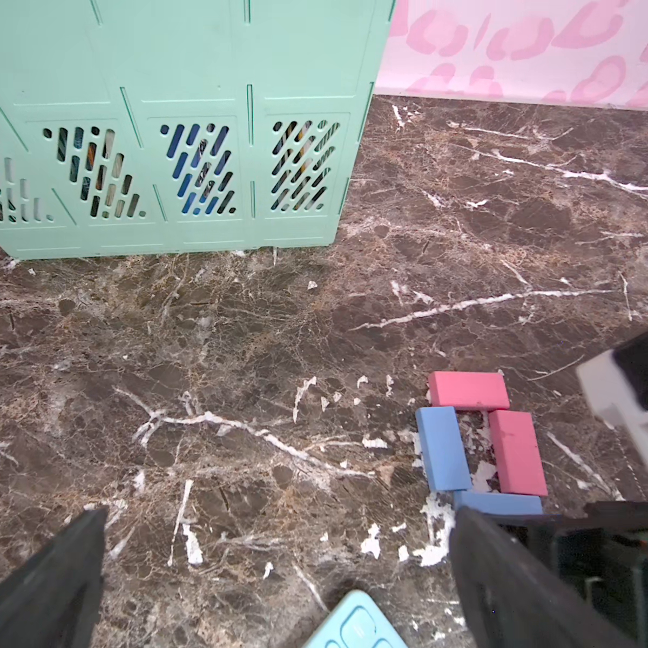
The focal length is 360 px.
the green file organizer seen at (114, 127) lateral displacement: Left by 113mm
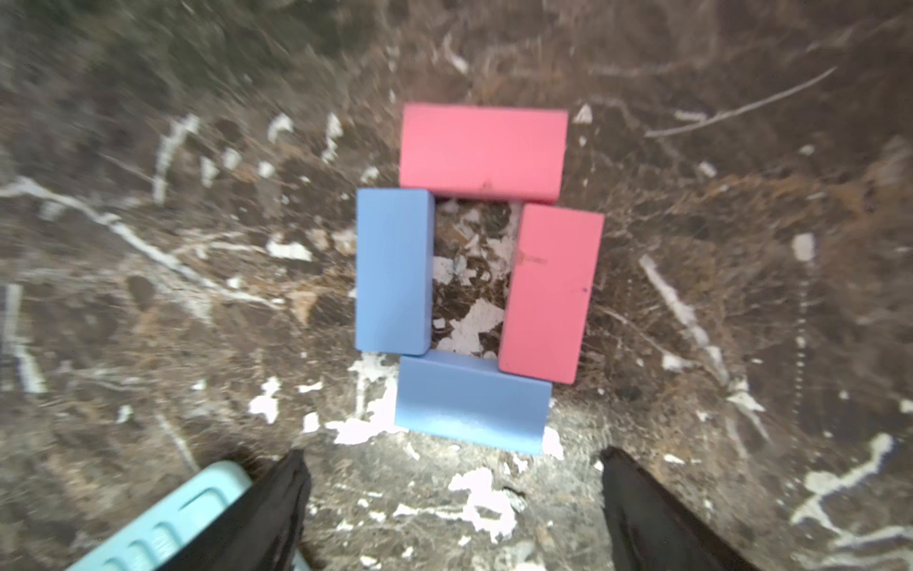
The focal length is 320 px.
the pink block seen at (490, 153) lateral displacement: Right by 12mm
